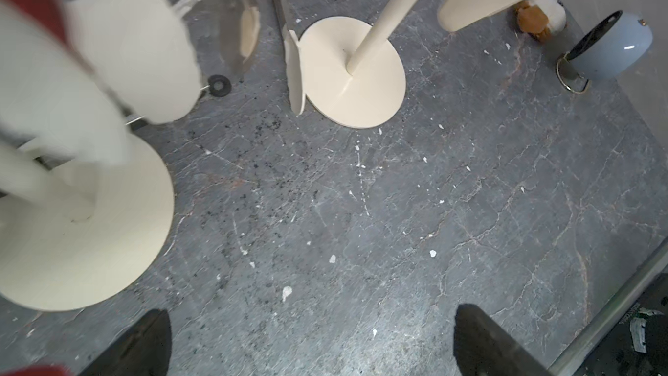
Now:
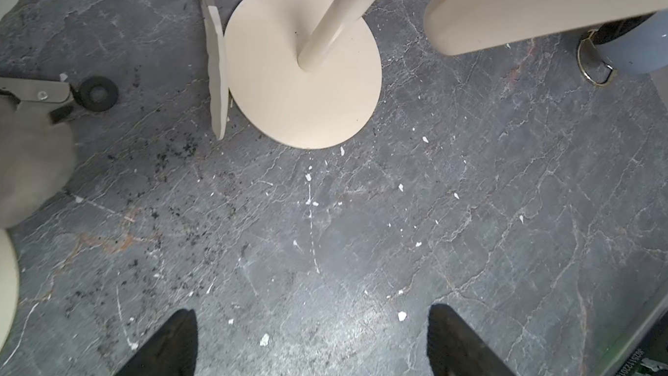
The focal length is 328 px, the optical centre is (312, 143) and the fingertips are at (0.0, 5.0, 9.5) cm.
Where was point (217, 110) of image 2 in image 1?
[295, 99]
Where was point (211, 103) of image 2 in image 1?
[290, 94]
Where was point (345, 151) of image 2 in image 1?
[382, 131]
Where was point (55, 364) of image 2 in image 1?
[195, 259]
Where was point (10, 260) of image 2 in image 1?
[169, 188]
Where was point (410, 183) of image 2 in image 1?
[431, 157]
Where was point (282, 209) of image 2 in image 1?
[340, 168]
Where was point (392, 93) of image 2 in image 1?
[413, 93]
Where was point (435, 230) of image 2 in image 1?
[454, 192]
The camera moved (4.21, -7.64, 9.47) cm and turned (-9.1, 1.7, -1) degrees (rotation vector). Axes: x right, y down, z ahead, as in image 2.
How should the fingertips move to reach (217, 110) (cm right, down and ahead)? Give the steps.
Same point in image 1: (295, 99)
Lens distortion: small
Without the rotation = (295, 99) rotated by (9.1, -1.7, 1) degrees = (286, 44)
Parallax in x = 286 - 217 = 69 px
Pixels from centre = 286 - 312 = -26 px
Depth = (focal length * move right - pixels from centre * move ahead) / parallax = (328 * 4.21 - (-26) * 9.47) / 69 = (1380.88 - (-246.22)) / 69 = 1627.1 / 69 = 23.6 cm
Right of the camera = (x - centre x) * depth / focal length = (217 - 312) * 23.6 / 328 = -6.8 cm
Down from the camera = (y - centre y) * depth / focal length = (110 - 143) * 23.6 / 328 = -2.4 cm
From the fingertips = (right, down, depth) - fingertips = (-6.8, -2.4, 23.6) - (0.0, 5.0, 9.5) = (-6.8, -7.4, 14.1) cm
If I closed now, would that point be between the fingertips? no
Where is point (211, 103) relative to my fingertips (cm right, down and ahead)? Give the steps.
Same point in image 1: (290, 94)
Lens distortion: small
Without the rotation = (290, 94) rotated by (9.1, -1.7, 1) degrees = (281, 38)
Parallax in x = 281 - 211 = 70 px
Pixels from centre = 281 - 312 = -31 px
Depth = (focal length * move right - pixels from centre * move ahead) / parallax = (328 * 4.21 - (-31) * 9.47) / 70 = (1380.88 - (-293.57)) / 70 = 1674.45 / 70 = 23.9 cm
Right of the camera = (x - centre x) * depth / focal length = (211 - 312) * 23.9 / 328 = -7.4 cm
Down from the camera = (y - centre y) * depth / focal length = (103 - 143) * 23.9 / 328 = -2.9 cm
From the fingertips = (right, down, depth) - fingertips = (-7.4, -2.9, 23.9) - (0.0, 5.0, 9.5) = (-7.4, -7.9, 14.4) cm
If I closed now, would that point be between the fingertips? no
